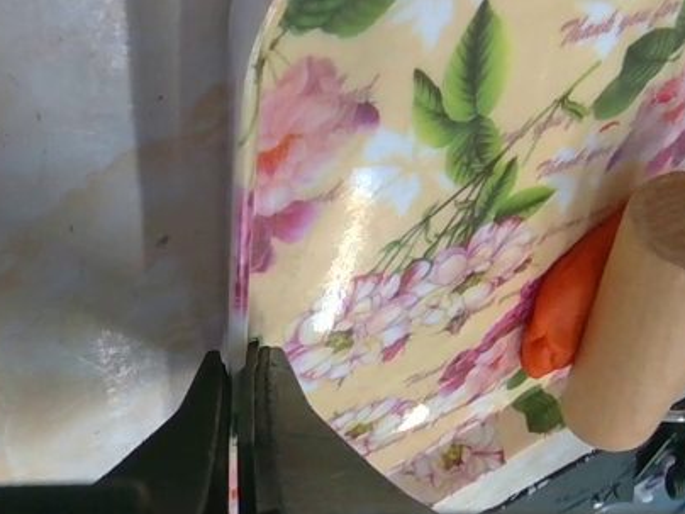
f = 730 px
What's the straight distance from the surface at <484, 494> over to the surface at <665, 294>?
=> roughly 0.193 m
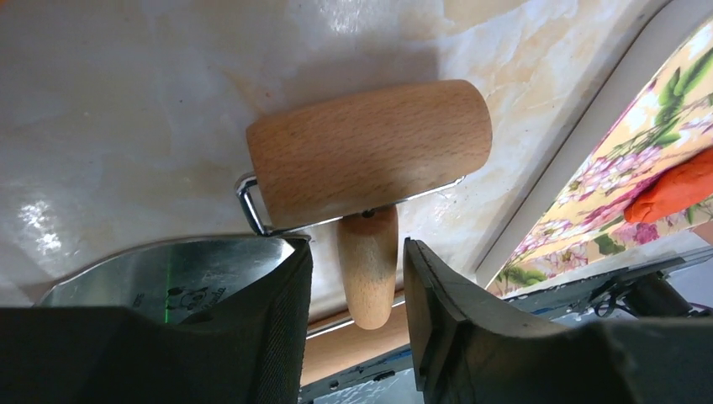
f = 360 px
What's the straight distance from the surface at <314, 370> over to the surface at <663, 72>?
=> roughly 0.217 m
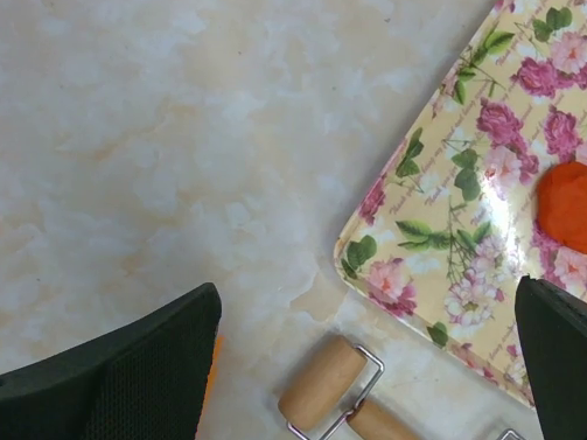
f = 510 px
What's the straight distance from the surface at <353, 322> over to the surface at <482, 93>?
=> roughly 0.188 m
